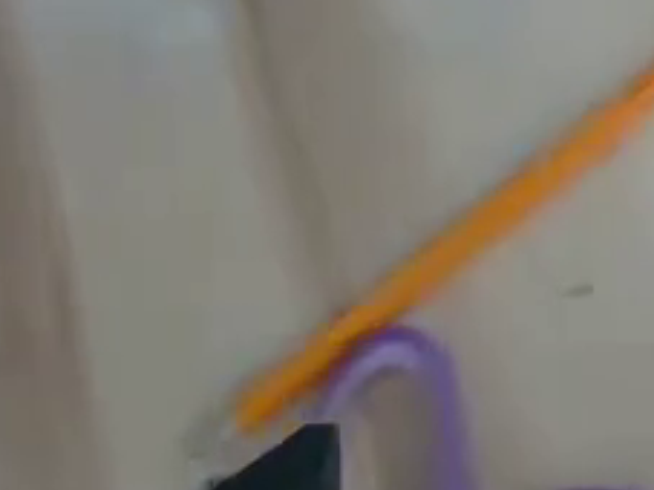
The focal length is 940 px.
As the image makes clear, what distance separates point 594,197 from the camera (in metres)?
0.203

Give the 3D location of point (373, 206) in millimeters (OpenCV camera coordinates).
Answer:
(11, -8, 211)

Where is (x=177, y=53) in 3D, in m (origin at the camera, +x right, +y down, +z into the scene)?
(-0.034, -0.045, 0.232)

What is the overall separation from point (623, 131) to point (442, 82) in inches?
1.69

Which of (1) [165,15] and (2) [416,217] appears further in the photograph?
(1) [165,15]

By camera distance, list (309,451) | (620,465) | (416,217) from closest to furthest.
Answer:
(309,451), (620,465), (416,217)

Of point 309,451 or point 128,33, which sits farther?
point 128,33

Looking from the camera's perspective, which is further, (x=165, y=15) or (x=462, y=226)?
(x=165, y=15)

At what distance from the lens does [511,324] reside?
0.645ft

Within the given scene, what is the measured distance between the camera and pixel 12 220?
224 mm

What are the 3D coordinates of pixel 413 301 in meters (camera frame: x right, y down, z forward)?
(0.019, 0.012, 0.202)

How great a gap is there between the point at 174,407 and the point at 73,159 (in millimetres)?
64

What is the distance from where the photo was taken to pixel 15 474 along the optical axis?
0.203m

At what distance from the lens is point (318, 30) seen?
22.8 cm

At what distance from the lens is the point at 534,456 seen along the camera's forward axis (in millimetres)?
187

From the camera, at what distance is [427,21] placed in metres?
0.224

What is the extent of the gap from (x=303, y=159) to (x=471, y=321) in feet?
0.176

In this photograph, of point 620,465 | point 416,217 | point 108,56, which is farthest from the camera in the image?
point 108,56

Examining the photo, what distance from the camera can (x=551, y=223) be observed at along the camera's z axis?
0.664 feet

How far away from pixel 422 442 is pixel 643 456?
0.046 m

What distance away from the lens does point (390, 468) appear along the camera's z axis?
190 millimetres

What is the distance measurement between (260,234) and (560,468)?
3.26 inches

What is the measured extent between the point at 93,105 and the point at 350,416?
97 mm
